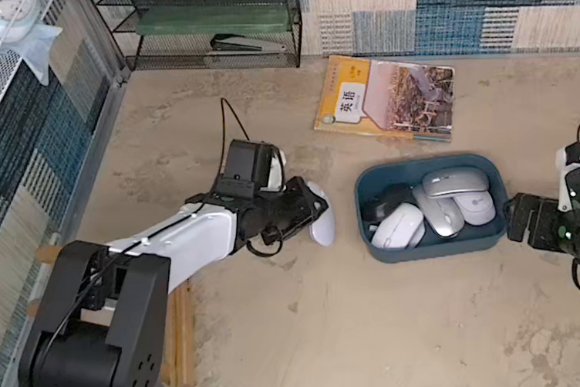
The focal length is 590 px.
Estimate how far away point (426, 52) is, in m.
1.259
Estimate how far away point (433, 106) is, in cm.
112.9
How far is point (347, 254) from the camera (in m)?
0.951
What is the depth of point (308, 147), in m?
1.089
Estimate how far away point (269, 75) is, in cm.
120.3
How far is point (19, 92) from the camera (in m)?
0.935
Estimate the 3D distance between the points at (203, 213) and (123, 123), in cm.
57.1
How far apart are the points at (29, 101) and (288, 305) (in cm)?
54.0
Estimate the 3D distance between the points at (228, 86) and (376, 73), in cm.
30.2
